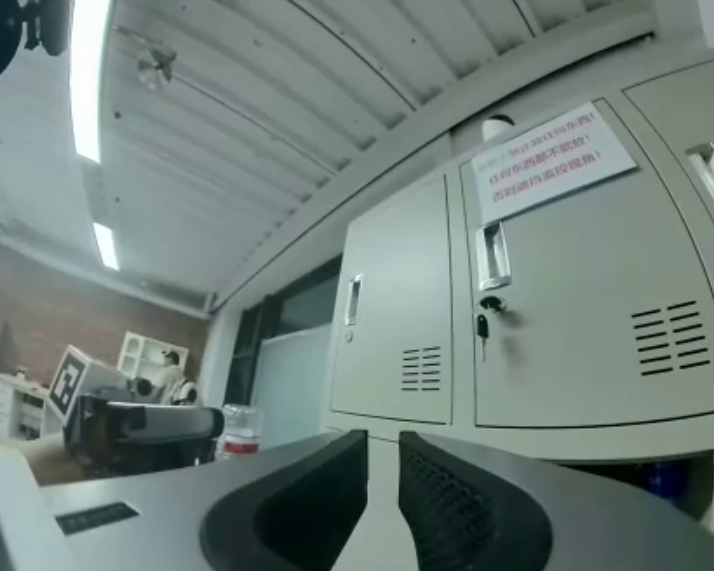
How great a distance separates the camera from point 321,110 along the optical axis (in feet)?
4.706

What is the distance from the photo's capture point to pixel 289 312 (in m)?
2.933

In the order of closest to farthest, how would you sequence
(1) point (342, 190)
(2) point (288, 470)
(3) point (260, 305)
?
(2) point (288, 470), (1) point (342, 190), (3) point (260, 305)

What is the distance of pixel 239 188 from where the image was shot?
6.869ft

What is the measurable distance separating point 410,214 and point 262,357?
289.2cm

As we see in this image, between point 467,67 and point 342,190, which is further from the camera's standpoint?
point 342,190

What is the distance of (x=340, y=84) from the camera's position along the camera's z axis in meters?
1.275

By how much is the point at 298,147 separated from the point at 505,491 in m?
1.968

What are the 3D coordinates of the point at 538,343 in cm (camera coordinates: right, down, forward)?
(19.5, 6.2, 23.9)

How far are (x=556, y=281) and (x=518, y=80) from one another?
126.7 cm

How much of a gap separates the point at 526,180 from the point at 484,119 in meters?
1.107

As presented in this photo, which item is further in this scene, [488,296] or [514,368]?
[488,296]

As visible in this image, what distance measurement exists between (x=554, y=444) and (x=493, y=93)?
1428 mm

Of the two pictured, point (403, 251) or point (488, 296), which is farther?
point (403, 251)

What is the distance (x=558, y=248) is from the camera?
256 mm

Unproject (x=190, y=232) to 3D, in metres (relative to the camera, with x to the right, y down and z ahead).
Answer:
(-1.860, -0.605, 2.727)

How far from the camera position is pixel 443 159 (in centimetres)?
119.1

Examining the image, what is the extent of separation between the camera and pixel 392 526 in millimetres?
279

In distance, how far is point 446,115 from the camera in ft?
3.877

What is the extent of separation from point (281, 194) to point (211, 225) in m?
0.997

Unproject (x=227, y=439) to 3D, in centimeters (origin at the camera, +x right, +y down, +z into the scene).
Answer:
(-74.3, 84.1, 127.3)

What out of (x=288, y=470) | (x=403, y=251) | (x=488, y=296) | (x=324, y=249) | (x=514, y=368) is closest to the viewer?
(x=288, y=470)

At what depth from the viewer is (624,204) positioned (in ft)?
0.668
